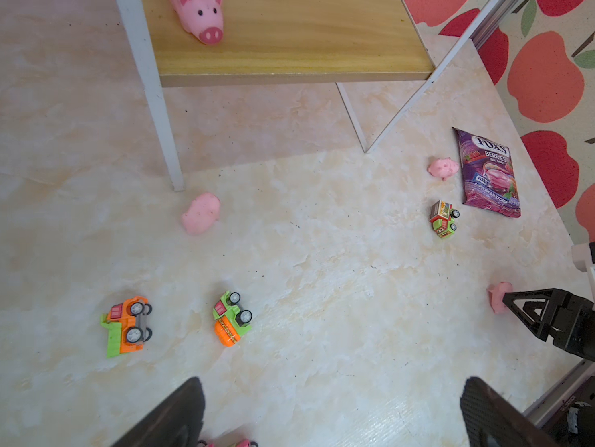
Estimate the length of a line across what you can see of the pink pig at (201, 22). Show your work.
Real span ≈ 2.9 cm
Edge pixels: (180, 22), (222, 22)
Apparent span = 222 - 180 = 42 px
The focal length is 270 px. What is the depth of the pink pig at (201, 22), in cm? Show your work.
Depth = focal length * real span / apparent span = 270 * 2.9 / 42 = 18.6 cm
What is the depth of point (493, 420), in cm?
7.7
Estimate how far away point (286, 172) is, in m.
0.387
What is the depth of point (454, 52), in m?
0.285
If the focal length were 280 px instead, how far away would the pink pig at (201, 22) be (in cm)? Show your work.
Depth = focal length * real span / apparent span = 280 * 2.9 / 42 = 19.3 cm
